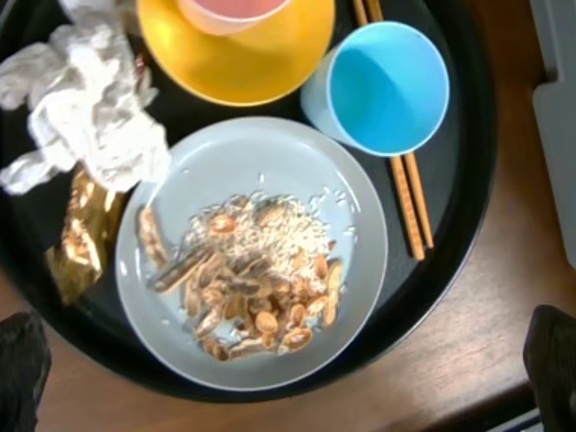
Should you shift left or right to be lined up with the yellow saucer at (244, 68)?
left

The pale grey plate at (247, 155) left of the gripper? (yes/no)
yes

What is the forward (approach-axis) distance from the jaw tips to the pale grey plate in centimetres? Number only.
24.3

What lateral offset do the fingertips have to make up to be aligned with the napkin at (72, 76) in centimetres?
left 12.5

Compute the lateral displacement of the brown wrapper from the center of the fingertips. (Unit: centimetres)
left 13.0

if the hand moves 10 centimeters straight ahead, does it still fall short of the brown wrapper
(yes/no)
yes

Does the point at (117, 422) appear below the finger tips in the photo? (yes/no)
yes

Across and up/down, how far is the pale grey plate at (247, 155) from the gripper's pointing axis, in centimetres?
left 3.0 / down 7.7

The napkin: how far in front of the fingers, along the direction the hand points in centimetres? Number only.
20.2

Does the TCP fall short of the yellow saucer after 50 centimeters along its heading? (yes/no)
no

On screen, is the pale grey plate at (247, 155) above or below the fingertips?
above

